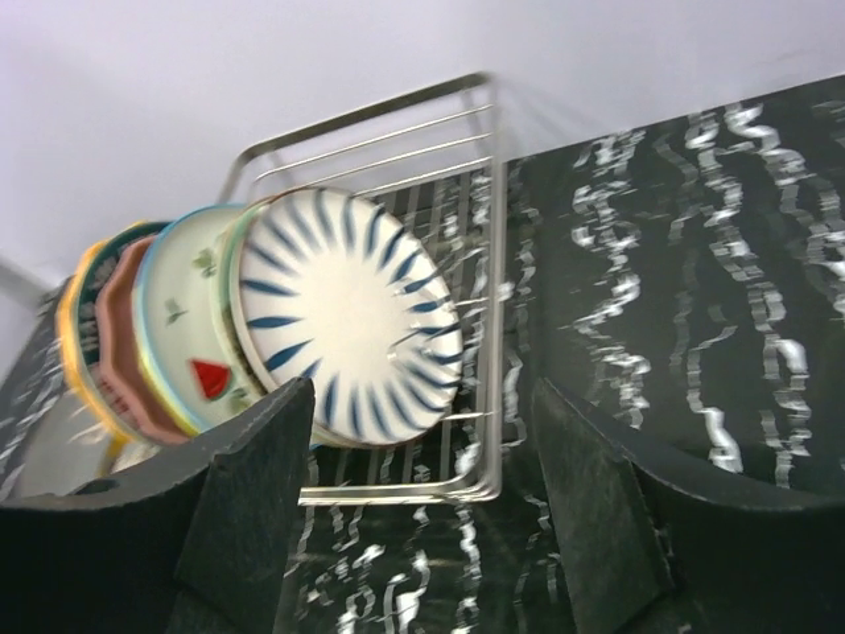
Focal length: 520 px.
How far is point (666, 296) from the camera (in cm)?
41.4
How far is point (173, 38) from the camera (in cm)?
49.3
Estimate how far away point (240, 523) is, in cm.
9.1
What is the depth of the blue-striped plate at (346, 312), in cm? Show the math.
True size ≈ 19.8 cm
Edges: (263, 210), (437, 421)
Apparent size = sqrt((437 - 263)^2 + (421 - 210)^2) = 273 px
Depth = focal length * true size / apparent size = 520 * 19.8 / 273 = 37.7 cm
